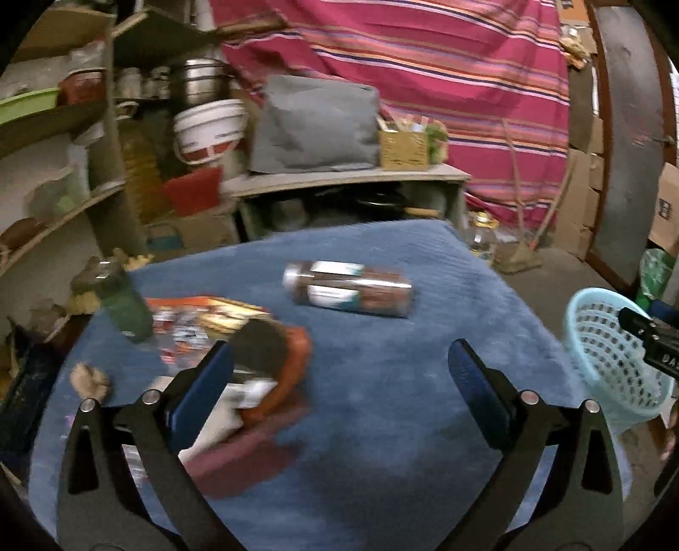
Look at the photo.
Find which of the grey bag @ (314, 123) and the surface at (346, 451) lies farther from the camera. the grey bag @ (314, 123)
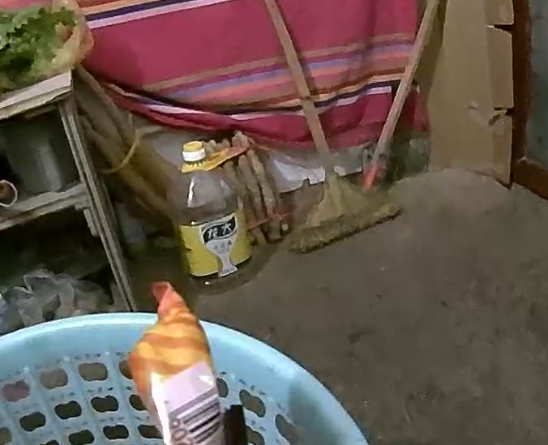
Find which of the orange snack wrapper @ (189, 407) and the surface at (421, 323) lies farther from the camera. the surface at (421, 323)
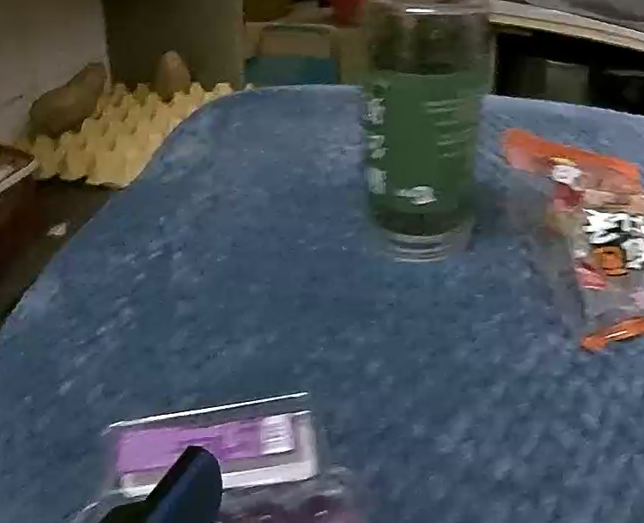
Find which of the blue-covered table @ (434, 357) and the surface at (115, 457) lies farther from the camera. the blue-covered table @ (434, 357)
